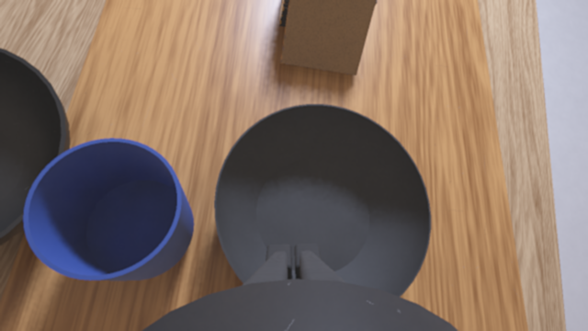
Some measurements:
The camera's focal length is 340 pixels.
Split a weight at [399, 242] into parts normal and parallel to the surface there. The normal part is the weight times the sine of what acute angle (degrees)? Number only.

40

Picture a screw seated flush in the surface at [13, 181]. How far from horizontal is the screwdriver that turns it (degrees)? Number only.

89

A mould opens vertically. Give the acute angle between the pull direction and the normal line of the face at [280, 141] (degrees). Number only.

46

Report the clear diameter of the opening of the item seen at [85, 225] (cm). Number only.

7.9

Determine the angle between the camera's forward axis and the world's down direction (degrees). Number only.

22

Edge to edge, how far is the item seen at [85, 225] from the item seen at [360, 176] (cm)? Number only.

1.8

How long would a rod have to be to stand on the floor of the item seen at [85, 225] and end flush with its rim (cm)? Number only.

7.8

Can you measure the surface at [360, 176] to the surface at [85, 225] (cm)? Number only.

23.3

